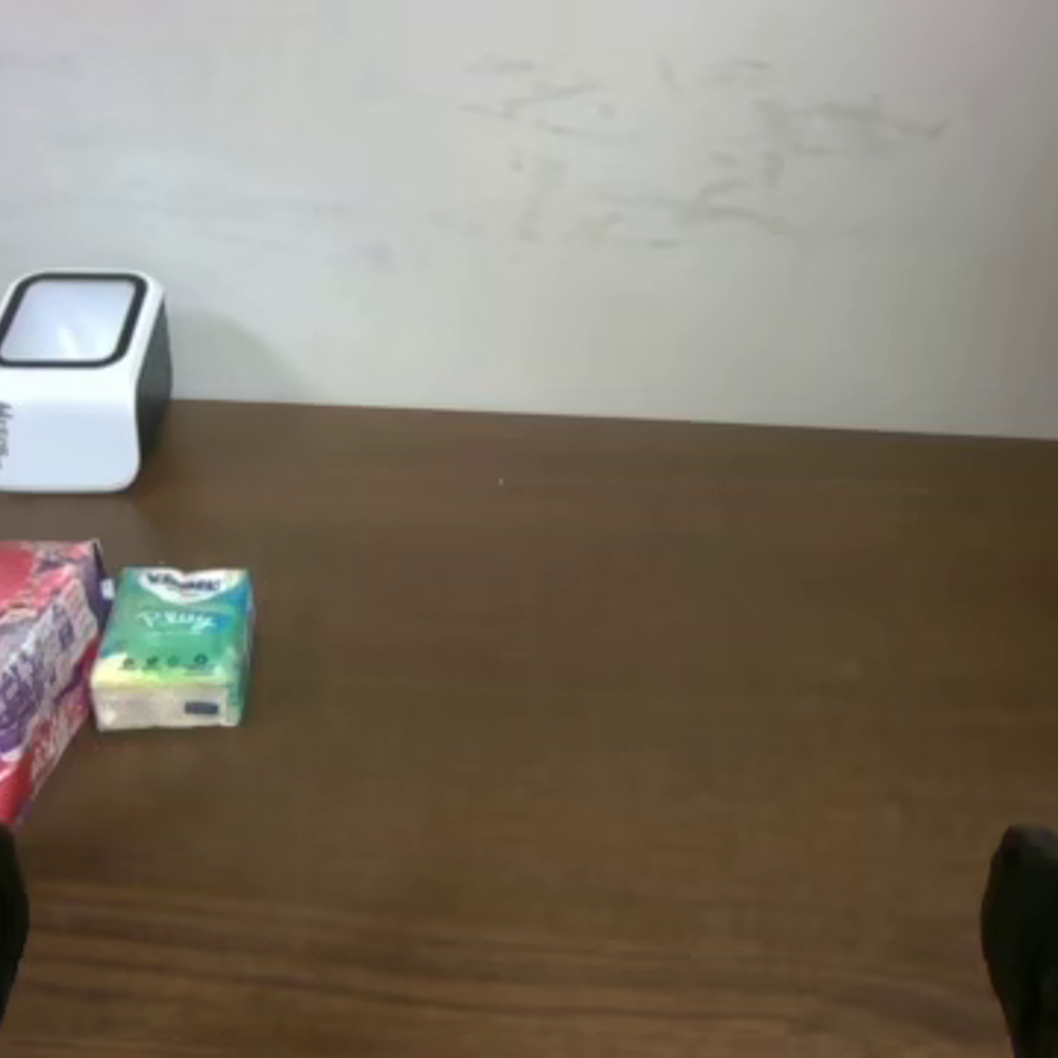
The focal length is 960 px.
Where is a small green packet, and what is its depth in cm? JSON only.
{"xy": [180, 633], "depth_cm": 36.0}
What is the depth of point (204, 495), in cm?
52.2
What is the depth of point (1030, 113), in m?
0.545
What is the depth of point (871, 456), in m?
0.608
